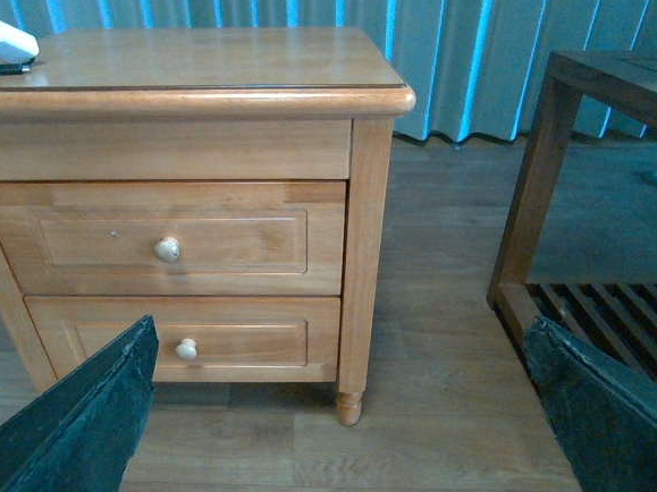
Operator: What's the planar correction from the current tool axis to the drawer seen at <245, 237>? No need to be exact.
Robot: Left 62 mm, down 180 mm
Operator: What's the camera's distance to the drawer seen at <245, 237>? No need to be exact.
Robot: 477 mm
